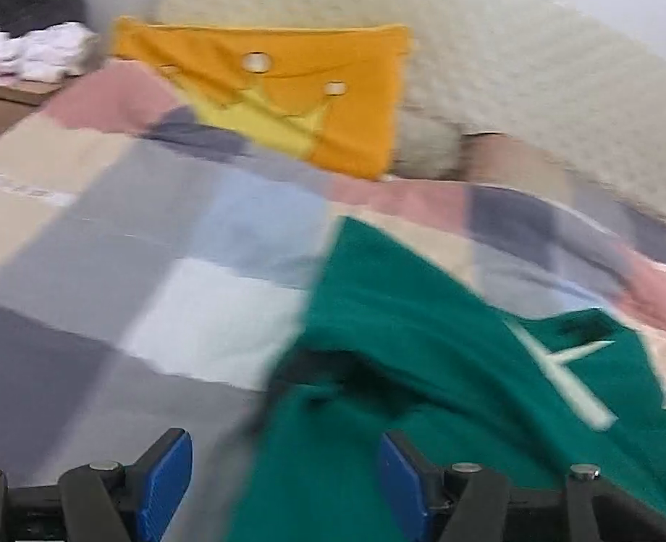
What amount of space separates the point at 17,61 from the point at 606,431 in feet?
4.209

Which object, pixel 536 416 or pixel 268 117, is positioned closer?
pixel 536 416

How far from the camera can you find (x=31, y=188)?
25.45 inches

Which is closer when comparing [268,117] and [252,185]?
[252,185]

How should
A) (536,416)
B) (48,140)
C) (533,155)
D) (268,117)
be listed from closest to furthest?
(536,416)
(48,140)
(268,117)
(533,155)

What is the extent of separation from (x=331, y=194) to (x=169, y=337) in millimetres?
477

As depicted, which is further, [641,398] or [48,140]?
[48,140]

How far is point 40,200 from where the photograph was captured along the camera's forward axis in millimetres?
630

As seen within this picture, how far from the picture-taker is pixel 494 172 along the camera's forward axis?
1122 millimetres

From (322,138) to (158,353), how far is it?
67.3 cm

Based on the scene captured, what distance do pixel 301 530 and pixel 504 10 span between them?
1197 millimetres

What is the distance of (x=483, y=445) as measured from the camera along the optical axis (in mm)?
405

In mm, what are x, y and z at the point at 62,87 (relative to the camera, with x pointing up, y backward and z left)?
(415, -1034, 580)

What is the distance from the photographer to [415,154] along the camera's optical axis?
1255 mm

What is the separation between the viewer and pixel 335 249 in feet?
2.115

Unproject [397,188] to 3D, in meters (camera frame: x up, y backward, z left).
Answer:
(0.153, -0.988, -0.120)

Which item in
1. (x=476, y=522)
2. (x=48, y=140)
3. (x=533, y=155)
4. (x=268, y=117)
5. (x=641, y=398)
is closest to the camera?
(x=476, y=522)

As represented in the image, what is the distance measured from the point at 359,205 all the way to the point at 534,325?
1.229ft

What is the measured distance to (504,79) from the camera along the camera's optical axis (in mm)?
1186

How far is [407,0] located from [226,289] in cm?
88.9

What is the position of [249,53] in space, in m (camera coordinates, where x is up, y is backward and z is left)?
(0.469, -1.089, 0.171)

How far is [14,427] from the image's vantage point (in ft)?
1.136

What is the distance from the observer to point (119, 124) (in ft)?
2.892
